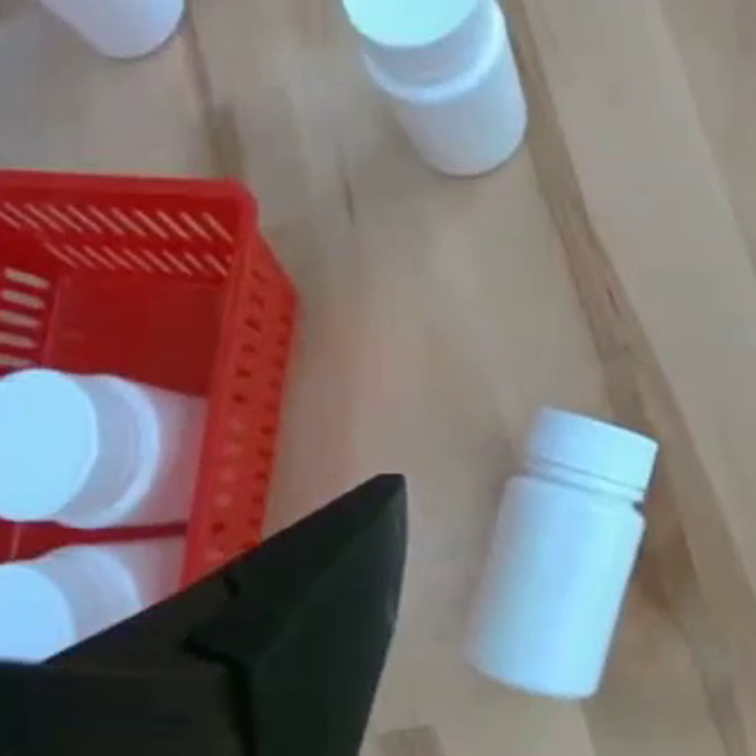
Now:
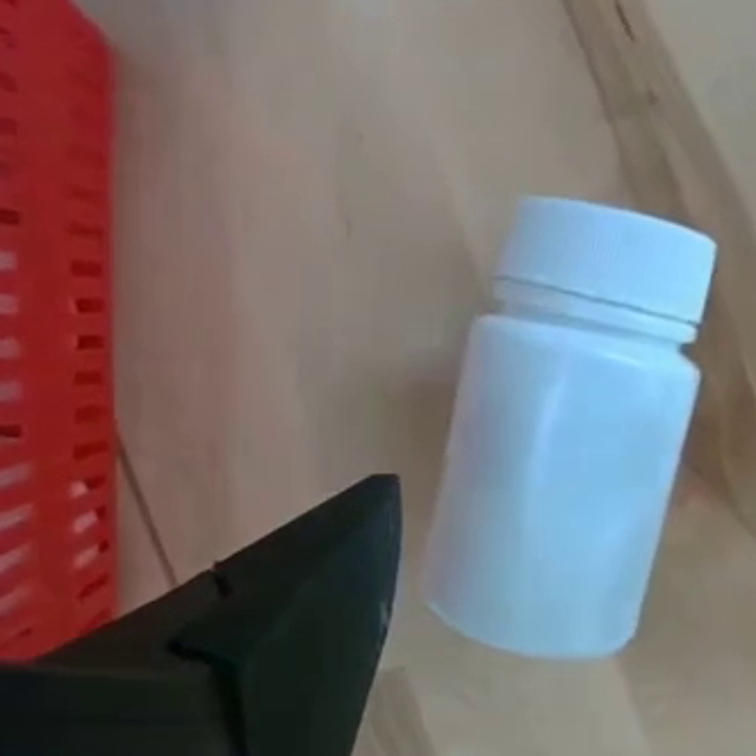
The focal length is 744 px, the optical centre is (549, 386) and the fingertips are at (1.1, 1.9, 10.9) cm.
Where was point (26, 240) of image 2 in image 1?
[248, 413]
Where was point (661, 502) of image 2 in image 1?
[616, 599]
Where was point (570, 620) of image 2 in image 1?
[555, 665]
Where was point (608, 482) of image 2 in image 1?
[582, 581]
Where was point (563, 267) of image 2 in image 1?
[563, 451]
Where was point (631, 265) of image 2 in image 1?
[604, 453]
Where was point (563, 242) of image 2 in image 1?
[565, 437]
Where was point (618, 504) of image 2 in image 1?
[587, 593]
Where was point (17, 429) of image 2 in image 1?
[225, 522]
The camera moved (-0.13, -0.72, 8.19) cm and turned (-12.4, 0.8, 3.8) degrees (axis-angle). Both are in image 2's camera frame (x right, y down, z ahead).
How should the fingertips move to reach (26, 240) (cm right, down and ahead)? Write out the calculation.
Same point in image 1: (248, 413)
Lens distortion: small
Without the rotation = (248, 413) rotated by (12.4, -0.8, -3.8) degrees = (229, 271)
Shift in x = 229 - 26 = 203 px
Pixels from centre = 229 - 549 = -320 px
Depth = (focal length * move right - pixels from centre * move ahead) / shift = (744 * (-0.13) - (-320) * 8.19) / 203 = (-96.72 - (-2620.8)) / 203 = 2524.08 / 203 = 12.4 cm
Right of the camera ~ -8.9 cm
Down from the camera ~ -2.5 cm
Offset = (right, down, depth) - fingertips = (-8.9, -2.5, 12.4) - (1.1, 1.9, 10.9) = (-10.0, -4.4, 1.5) cm
Would closing now pinch that exact spot? no
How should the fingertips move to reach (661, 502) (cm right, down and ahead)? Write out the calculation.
Same point in image 1: (616, 599)
Lens distortion: small
Without the rotation = (616, 599) rotated by (12.4, -0.8, -3.8) degrees = (611, 428)
Shift in y = 428 - 502 = -74 px
Pixels from centre = 428 - 386 = 42 px
Depth = (focal length * move down - pixels from centre * move ahead) / shift = (744 * (-0.72) - 42 * 8.19) / (-74) = (-535.68 - 343.98) / (-74) = -879.66 / (-74) = 11.9 cm
Right of the camera = (x - centre x) * depth / focal length = (661 - 549) * 11.9 / 744 = 1.8 cm
Down from the camera = (y - centre y) * depth / focal length = (502 - 386) * 11.9 / 744 = 1.9 cm
Offset = (right, down, depth) - fingertips = (1.8, 1.9, 11.9) - (1.1, 1.9, 10.9) = (0.7, 0.0, 1.0) cm
Would closing now pinch that exact spot? maybe
